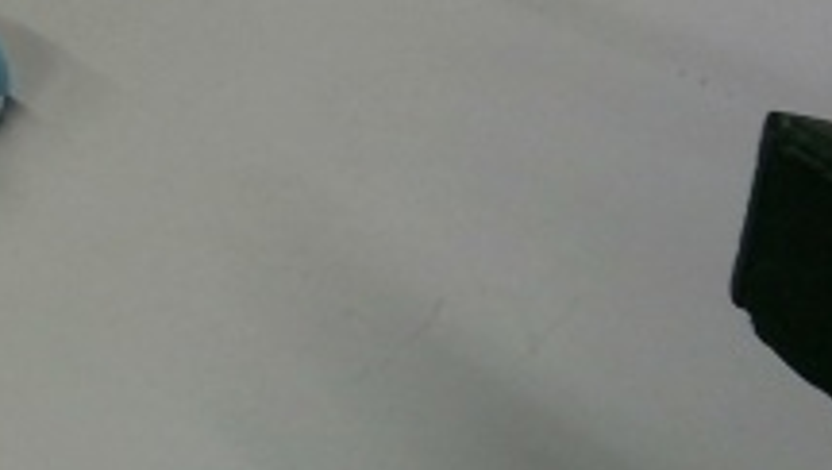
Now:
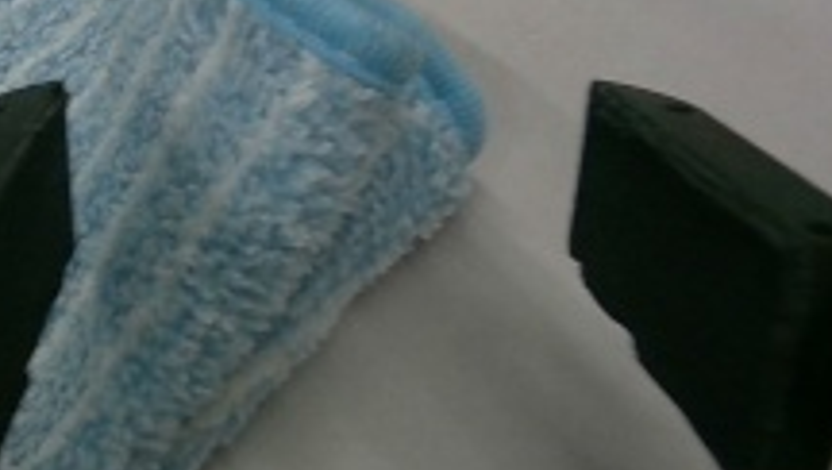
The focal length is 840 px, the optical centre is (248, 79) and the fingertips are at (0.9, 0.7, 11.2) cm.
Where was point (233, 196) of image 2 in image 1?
out of view
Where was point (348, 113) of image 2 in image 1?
out of view
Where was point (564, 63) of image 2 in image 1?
[89, 38]
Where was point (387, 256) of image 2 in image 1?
out of view
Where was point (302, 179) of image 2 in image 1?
out of view
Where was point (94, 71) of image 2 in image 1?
out of view
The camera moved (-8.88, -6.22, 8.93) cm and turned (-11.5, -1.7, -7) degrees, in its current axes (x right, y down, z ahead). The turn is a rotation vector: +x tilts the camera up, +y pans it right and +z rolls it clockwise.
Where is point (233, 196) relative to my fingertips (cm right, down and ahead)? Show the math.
Same point in image 1: out of view, so can't triangulate
Depth ≈ 11.3 cm
Right of the camera = (x - centre x) * depth / focal length = (233 - 248) * 11.3 / 840 = -0.2 cm
Down from the camera = (y - centre y) * depth / focal length = (196 - 79) * 11.3 / 840 = 1.6 cm
From the fingertips = (right, down, depth) - fingertips = (-0.2, 1.6, 11.3) - (0.9, 0.7, 11.2) = (-1.1, 0.9, 0.1) cm
Between the fingers? yes
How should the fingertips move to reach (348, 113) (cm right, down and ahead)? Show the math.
Same point in image 1: out of view, so can't triangulate
Depth ≈ 10.9 cm
Right of the camera = (x - centre x) * depth / focal length = (348 - 248) * 10.9 / 840 = 1.3 cm
Down from the camera = (y - centre y) * depth / focal length = (113 - 79) * 10.9 / 840 = 0.4 cm
From the fingertips = (right, down, depth) - fingertips = (1.3, 0.4, 10.9) - (0.9, 0.7, 11.2) = (0.4, -0.3, -0.3) cm
Between the fingers? yes
